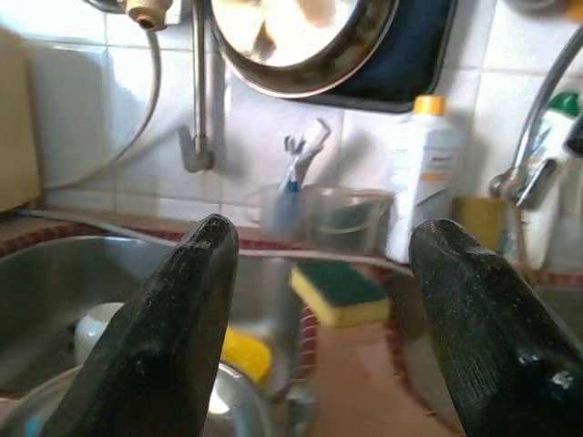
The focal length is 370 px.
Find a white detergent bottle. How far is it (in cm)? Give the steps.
Pixel: (428, 146)
Edges: (404, 262), (437, 96)
Size in the image = sqrt((437 - 404)**2 + (262 - 96)**2) = 169 px
Actual size ~ 22.7 cm
Depth = focal length * actual size / size in the image = 370 * 22.7 / 169 = 49.7 cm
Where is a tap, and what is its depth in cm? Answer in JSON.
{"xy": [511, 186], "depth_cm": 53.1}
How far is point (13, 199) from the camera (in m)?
0.559
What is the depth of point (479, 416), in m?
0.067
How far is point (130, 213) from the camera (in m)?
0.646
